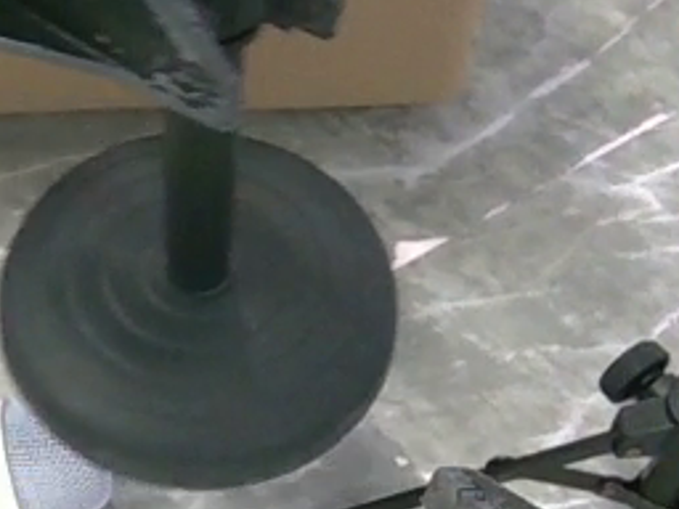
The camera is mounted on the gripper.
Give the depth of the spot at pixel (590, 128) relative to the camera.
Roughly 50.5 centimetres.
Is the spot at pixel (229, 96) more distant from the camera than 40 centimetres?
Nope.
Let me know how far beyond the spot at pixel (600, 497) the spot at pixel (507, 25) sits along the viewing direction.
Roughly 13.1 centimetres.
Find the distance between the spot at pixel (383, 412) and the camera.
Roughly 42.6 centimetres.
The spot at pixel (558, 502) — depth?
Roughly 40.9 centimetres.
